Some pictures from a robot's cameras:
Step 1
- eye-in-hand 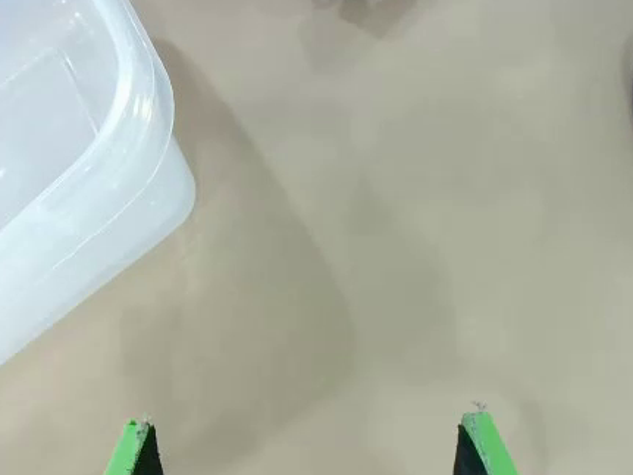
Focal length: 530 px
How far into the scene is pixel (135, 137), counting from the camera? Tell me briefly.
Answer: I'd say 14.9 cm.
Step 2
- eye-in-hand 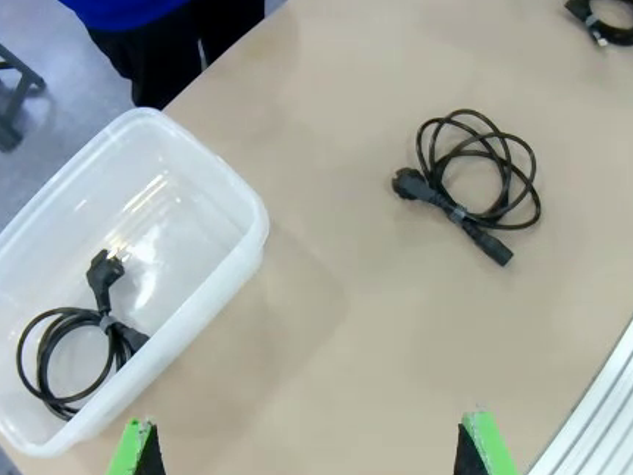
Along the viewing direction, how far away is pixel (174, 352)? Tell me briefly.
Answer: Approximately 50.8 cm.
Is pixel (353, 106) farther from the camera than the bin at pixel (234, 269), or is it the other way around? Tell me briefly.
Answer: Pixel (353, 106) is farther.
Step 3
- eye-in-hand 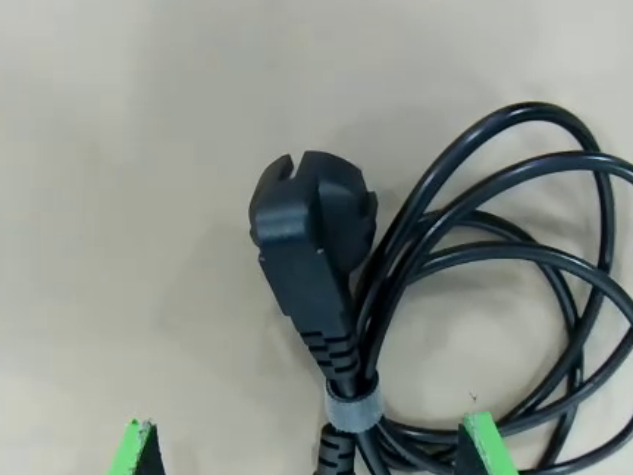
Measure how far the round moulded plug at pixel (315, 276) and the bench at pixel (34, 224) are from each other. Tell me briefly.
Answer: Roughly 9.9 cm.
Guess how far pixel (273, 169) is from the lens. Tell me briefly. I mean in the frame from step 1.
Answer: Roughly 26.0 cm.
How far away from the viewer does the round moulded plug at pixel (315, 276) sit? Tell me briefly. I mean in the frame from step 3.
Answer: Close to 13.2 cm.
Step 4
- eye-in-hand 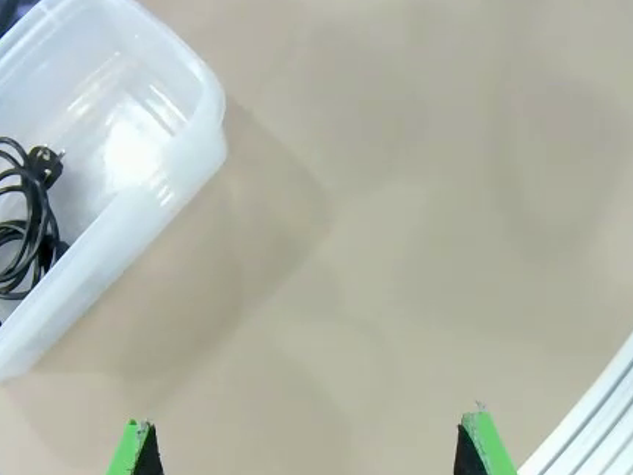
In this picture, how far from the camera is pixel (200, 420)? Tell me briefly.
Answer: 41.3 cm from the camera.
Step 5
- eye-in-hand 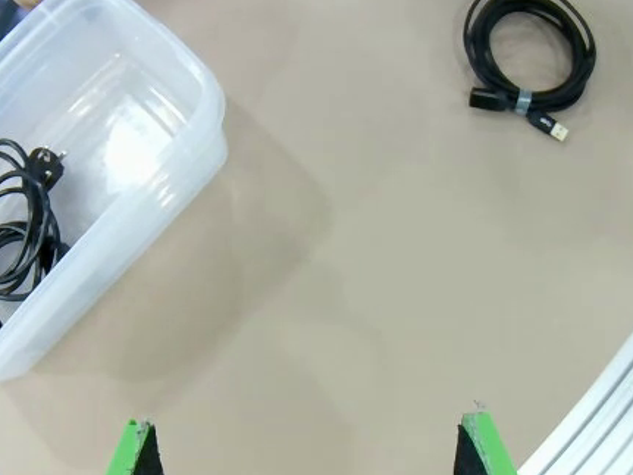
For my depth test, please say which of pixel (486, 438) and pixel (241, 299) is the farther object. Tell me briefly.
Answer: Pixel (241, 299), I'd say.
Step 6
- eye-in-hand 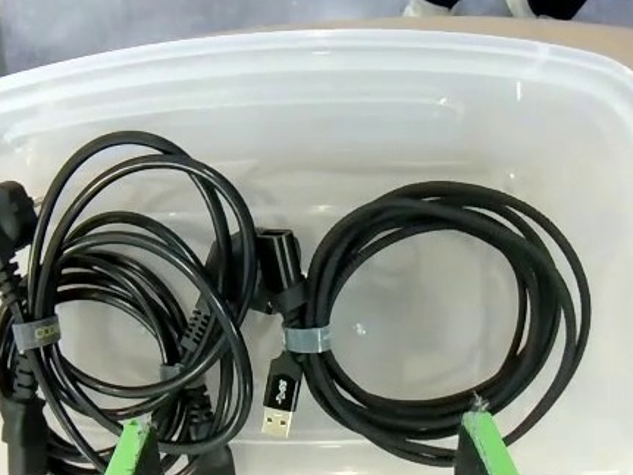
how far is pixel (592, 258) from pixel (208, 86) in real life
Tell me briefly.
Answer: Estimated: 20.5 cm.
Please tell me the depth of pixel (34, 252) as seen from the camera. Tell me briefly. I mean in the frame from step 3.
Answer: I'd say 16.2 cm.
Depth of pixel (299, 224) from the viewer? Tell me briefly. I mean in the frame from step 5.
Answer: I'd say 44.2 cm.
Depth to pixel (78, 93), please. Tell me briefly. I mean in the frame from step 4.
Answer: 46.8 cm or so.
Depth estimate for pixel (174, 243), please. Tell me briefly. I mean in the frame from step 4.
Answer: Its depth is about 44.7 cm.
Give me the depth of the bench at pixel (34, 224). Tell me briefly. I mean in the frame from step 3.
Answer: It's about 16.0 cm away.
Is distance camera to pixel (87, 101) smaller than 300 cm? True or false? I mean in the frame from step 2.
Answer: True.
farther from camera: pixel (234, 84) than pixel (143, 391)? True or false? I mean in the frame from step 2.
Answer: True.
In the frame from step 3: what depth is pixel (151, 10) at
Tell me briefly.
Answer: Its depth is about 15.7 cm.
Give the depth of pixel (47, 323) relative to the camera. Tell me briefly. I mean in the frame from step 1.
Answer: 24.3 cm or so.
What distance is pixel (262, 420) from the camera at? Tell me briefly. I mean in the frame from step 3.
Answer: Estimated at 18.1 cm.
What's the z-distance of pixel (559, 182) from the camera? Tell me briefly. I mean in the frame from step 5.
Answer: The depth is 42.8 cm.
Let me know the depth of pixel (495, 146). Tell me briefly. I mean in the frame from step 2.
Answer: Maybe 61.0 cm.
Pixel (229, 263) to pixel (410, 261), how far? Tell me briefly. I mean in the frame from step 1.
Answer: About 8.5 cm, straight-line.
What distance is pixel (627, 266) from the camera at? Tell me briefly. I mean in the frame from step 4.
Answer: It's roughly 40.5 cm from the lens.
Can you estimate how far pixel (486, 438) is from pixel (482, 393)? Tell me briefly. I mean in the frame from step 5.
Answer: The distance is about 30.3 cm.
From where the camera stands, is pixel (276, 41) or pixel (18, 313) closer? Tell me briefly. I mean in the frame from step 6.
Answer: Pixel (276, 41) is in front.
